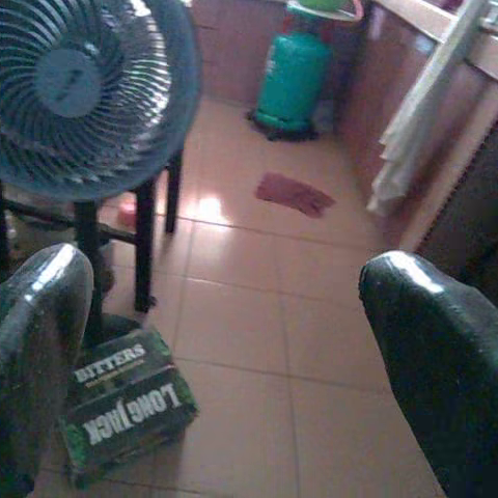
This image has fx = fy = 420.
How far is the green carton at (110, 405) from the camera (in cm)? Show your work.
Real span ≈ 21.8 cm
Edges: (62, 432), (177, 369)
Span in the image = √((177 − 62)² + (432 − 369)²) = 131 px
Distance from the camera = focal length × real span / span in the image = 420 × 21.8 / 131 = 69.9 cm
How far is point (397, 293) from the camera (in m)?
0.084
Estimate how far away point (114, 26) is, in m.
0.390
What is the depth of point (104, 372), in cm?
75.0
